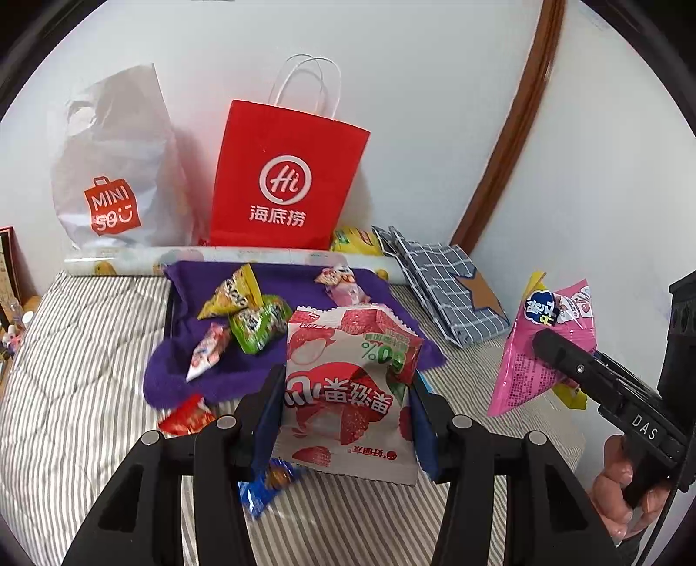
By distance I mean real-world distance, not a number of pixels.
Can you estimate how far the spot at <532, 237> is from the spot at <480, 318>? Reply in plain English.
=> Taking depth into account, the spot at <480, 318> and the spot at <532, 237> are 30.0 cm apart.
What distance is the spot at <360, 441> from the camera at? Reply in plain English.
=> The estimated depth of the spot at <360, 441> from the camera is 9.1 cm.
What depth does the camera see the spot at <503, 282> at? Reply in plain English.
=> The spot at <503, 282> appears at a camera distance of 65.6 cm.
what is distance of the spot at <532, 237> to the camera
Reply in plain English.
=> From where the picture was taken, the spot at <532, 237> is about 56.3 cm away.
